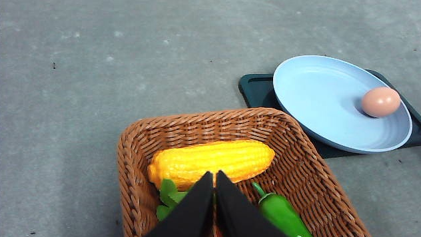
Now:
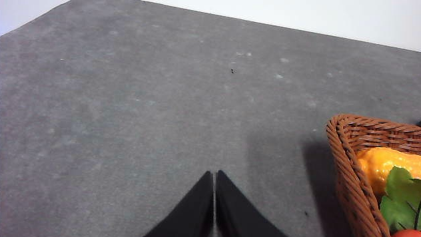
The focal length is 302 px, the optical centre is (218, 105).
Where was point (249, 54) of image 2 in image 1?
[77, 34]
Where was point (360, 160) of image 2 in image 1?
[150, 167]
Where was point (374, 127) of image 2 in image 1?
[169, 125]
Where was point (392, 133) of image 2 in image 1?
[186, 125]
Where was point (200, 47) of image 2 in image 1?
[15, 40]
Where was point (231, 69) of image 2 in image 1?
[53, 63]
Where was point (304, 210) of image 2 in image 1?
[116, 218]
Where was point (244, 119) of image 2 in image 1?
[63, 130]
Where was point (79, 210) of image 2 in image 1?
out of view
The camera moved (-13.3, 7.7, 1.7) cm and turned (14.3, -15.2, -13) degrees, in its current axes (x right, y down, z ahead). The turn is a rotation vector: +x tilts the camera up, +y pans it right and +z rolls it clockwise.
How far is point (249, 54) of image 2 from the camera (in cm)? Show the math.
Match in image 1: (77, 34)
Lens distortion: small
With the camera's turn undone = (77, 34) rotated by (-14.3, 15.2, 13) degrees = (177, 95)
Disparity in x = 177 - 249 = -72 px
Pixels from centre = 177 - 218 = -41 px
Depth = (focal length × move right - pixels from centre × move ahead) / disparity = (302 × (-13.3) - (-41) × 1.7) / (-72) = (-4016.6 - (-69.7)) / (-72) = -3946.9 / (-72) = 54.8 cm
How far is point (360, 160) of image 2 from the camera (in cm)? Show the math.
Match in image 1: (150, 167)
Lens distortion: small
With the camera's turn undone = (150, 167) rotated by (-14.3, 15.2, 13) degrees = (207, 239)
Disparity in x = 207 - 360 = -153 px
Pixels from centre = 207 - 218 = -11 px
Depth = (focal length × move right - pixels from centre × move ahead) / disparity = (302 × (-13.3) - (-11) × 1.7) / (-153) = (-4016.6 - (-18.7)) / (-153) = -3997.9 / (-153) = 26.1 cm
